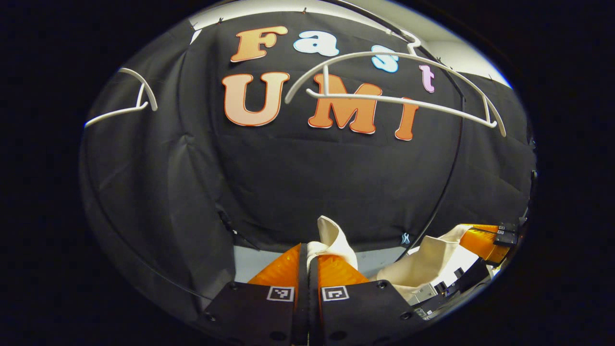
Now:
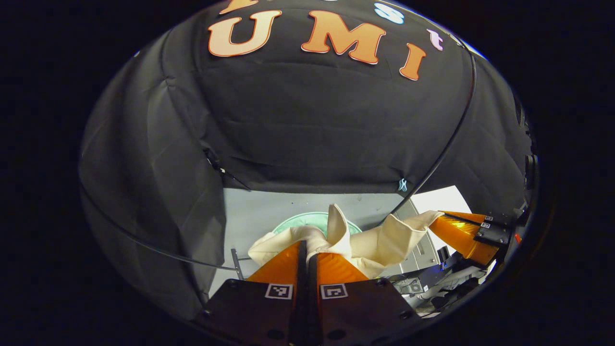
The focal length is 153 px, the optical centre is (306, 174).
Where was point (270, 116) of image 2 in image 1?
[281, 187]
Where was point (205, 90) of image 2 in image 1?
[222, 157]
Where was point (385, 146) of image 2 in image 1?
[385, 208]
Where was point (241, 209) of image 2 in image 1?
[250, 264]
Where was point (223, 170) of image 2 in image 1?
[235, 231]
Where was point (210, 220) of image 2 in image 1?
[221, 271]
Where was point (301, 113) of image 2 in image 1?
[309, 186]
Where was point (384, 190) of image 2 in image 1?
[388, 245]
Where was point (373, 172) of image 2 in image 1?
[375, 231]
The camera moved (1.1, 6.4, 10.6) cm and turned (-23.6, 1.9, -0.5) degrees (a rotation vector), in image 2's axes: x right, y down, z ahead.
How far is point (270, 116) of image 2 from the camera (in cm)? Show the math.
In image 1: (281, 187)
Lens distortion: too large to triangulate
Depth by eye ≈ 67.2 cm
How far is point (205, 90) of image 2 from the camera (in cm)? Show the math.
In image 1: (222, 157)
Lens distortion: too large to triangulate
Depth by eye ≈ 49.9 cm
